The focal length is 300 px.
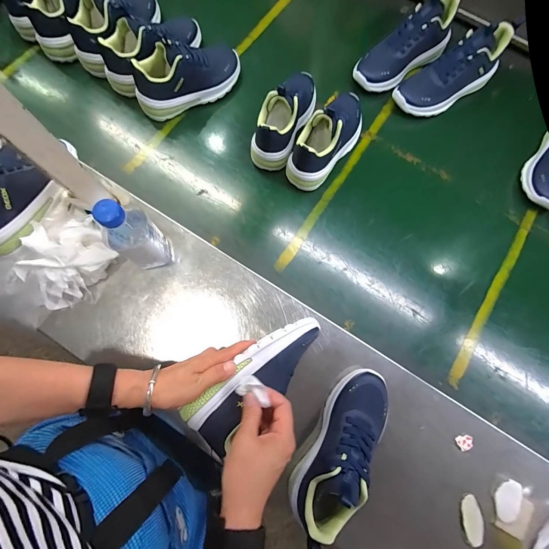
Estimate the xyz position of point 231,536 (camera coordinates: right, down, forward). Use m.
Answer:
(-0.037, 0.226, 0.255)

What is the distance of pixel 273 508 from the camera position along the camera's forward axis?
101.4 centimetres

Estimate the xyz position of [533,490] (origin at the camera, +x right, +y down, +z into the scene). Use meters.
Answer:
(0.384, 0.320, 0.438)

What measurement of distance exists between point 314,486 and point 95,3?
861 mm

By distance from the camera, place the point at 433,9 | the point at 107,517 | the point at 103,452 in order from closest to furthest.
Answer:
the point at 107,517 < the point at 103,452 < the point at 433,9

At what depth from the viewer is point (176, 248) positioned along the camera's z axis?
512mm

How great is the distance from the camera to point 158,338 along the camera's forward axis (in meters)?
0.475

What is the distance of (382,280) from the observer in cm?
53.7

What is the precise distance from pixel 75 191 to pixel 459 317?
2.142 ft

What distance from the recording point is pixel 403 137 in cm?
62.2

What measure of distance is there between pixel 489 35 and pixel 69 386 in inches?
33.15

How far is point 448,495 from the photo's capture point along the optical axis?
1.413ft

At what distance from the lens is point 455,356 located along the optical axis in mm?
502

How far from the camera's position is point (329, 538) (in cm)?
33.6

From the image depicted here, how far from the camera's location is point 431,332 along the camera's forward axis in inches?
20.15

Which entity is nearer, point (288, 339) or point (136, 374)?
point (136, 374)

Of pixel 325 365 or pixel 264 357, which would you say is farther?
pixel 325 365

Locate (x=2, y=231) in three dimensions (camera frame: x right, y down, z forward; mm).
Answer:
(-391, -62, 425)

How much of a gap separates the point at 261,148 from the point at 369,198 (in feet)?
0.744

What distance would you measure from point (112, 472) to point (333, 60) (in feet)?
4.071

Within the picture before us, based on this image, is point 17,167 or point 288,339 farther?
point 17,167

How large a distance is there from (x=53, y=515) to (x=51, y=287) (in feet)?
1.095

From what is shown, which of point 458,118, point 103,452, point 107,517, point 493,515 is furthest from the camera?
point 458,118
